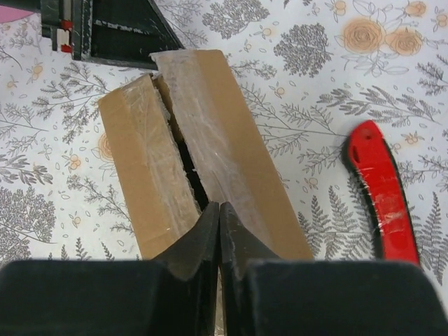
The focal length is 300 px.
Which side of the fingers is the brown corrugated-cardboard express box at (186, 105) on, and how far over (cm)? Digits only. Use signs: + is left.
Answer: 2.0
Is the floral table covering located at the right of the gripper, in this picture? Answer yes or no.
Answer: yes
